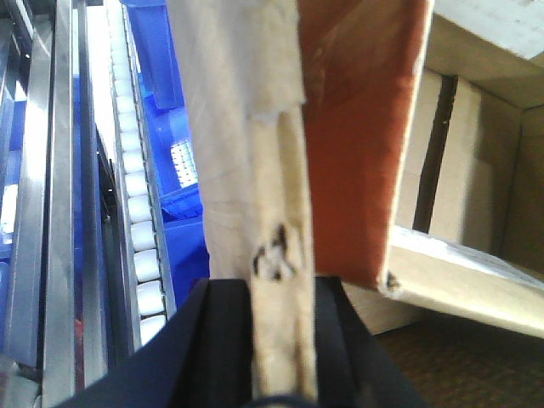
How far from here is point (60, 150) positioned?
0.454 meters

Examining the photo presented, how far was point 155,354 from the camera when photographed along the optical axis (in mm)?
76

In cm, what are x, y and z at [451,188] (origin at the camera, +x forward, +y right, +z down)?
(35.4, 16.0, 0.2)

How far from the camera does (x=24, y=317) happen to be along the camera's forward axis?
1.150ft

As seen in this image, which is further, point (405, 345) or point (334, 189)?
point (405, 345)

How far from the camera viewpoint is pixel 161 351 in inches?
3.00

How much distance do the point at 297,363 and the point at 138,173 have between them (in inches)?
17.52

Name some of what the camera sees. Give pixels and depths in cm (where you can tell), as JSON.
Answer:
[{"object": "cardboard carton", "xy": [238, 127]}, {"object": "roller track", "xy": [136, 195], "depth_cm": 47.2}]

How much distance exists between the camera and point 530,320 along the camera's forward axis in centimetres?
16.7

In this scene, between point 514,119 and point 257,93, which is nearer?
point 257,93

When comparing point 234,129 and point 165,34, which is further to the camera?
point 165,34

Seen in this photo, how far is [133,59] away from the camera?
60.7 centimetres

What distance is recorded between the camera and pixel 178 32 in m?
0.165

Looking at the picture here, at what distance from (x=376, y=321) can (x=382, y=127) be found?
26.6 cm

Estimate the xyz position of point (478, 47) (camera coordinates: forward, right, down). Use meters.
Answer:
(0.334, 0.172, -0.110)

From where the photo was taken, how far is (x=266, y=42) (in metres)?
0.070

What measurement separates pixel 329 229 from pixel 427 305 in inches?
1.83

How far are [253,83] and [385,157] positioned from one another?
53mm
